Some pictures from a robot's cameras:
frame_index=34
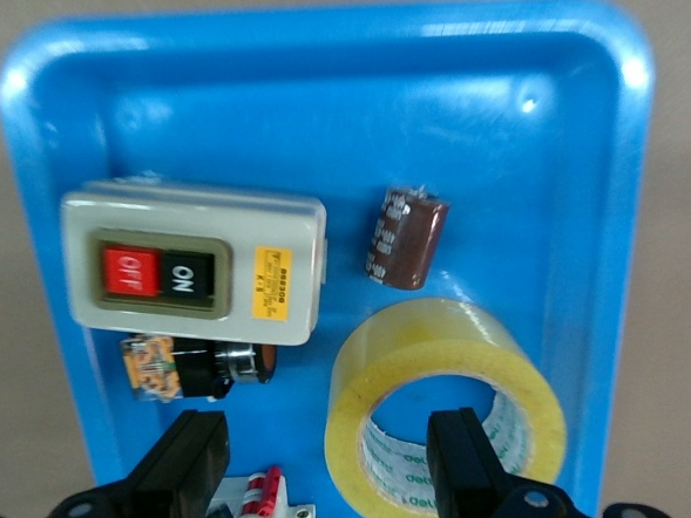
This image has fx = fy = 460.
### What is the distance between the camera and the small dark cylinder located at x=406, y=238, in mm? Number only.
203

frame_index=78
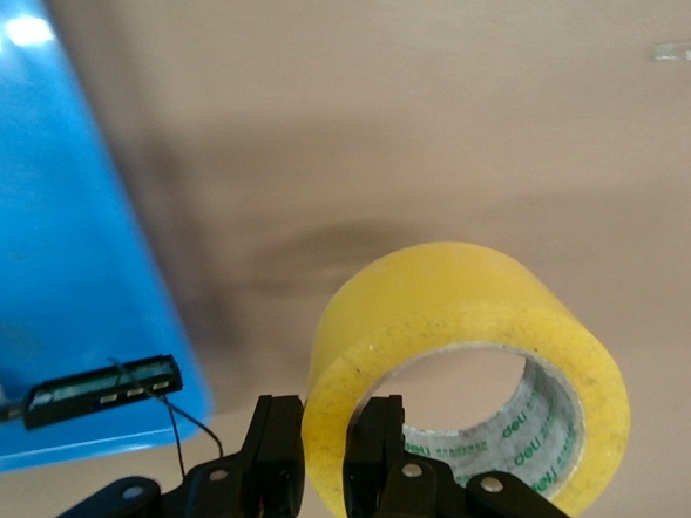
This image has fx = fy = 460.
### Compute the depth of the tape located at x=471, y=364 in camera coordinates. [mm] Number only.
316

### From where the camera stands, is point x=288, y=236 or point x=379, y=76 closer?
point x=379, y=76

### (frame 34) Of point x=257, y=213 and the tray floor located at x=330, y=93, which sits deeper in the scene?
tray floor located at x=330, y=93

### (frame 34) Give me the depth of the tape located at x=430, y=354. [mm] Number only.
195

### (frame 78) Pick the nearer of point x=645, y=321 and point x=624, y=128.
point x=624, y=128

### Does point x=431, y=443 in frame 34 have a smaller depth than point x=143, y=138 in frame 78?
yes

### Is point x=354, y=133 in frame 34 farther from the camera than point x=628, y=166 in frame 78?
no

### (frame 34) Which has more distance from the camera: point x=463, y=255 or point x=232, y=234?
point x=463, y=255

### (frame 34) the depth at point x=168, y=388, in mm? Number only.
220

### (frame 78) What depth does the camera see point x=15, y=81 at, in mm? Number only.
241

